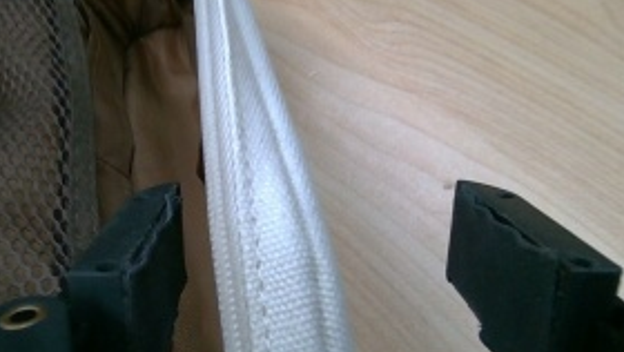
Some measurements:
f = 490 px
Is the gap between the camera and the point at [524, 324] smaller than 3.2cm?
No
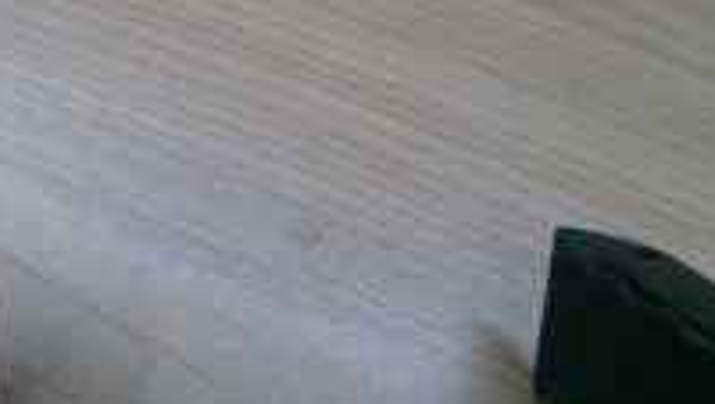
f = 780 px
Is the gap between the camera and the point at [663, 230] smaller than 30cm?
Yes
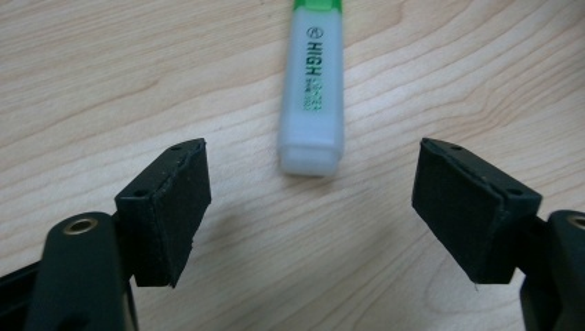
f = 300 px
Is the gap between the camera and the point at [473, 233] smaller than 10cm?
Yes
